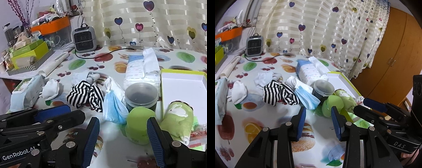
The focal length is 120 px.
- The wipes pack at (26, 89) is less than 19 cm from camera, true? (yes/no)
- no
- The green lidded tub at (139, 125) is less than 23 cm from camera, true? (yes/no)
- yes
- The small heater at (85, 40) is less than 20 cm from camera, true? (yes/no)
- no
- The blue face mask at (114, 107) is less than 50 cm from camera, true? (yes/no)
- yes
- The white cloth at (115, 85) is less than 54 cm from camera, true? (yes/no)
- yes
